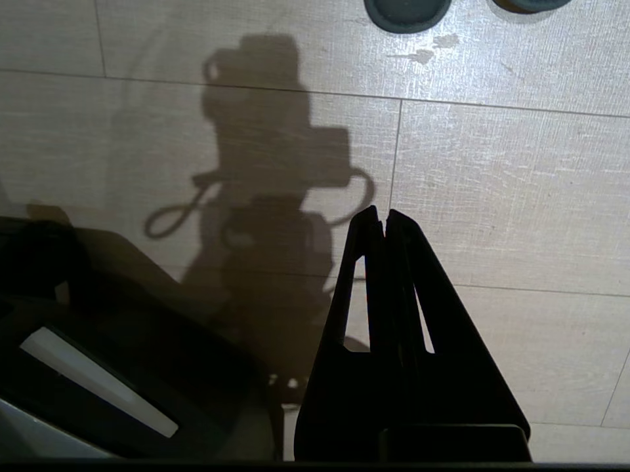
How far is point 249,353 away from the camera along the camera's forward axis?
52.4 centimetres

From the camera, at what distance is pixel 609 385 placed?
50.3cm

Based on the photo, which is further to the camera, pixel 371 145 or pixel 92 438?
pixel 371 145

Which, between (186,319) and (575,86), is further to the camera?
(186,319)

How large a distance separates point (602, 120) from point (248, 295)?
0.413 metres

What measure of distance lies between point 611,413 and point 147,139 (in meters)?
0.651

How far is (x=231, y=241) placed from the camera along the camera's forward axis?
47.0 centimetres

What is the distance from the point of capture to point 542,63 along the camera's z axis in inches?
14.73

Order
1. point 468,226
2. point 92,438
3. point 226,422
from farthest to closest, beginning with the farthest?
point 468,226, point 226,422, point 92,438

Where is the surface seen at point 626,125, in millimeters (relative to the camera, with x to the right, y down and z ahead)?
(305, -109, 387)

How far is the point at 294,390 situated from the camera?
54.3cm

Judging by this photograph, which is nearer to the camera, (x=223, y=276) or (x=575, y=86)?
(x=575, y=86)

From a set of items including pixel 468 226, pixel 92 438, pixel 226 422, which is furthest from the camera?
pixel 468 226

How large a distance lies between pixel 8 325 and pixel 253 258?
9.24 inches

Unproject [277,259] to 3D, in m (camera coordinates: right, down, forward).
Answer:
(-0.040, 0.026, 0.474)

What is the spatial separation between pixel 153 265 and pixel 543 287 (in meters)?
0.440

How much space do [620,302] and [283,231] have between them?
396mm

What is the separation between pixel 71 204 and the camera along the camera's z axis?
0.469 metres

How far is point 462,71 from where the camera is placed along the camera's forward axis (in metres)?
0.385

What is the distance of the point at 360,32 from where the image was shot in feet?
1.249

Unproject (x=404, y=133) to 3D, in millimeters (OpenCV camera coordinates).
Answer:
(88, -101, 410)

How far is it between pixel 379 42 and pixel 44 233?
0.363 m

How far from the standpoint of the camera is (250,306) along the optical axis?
0.499m
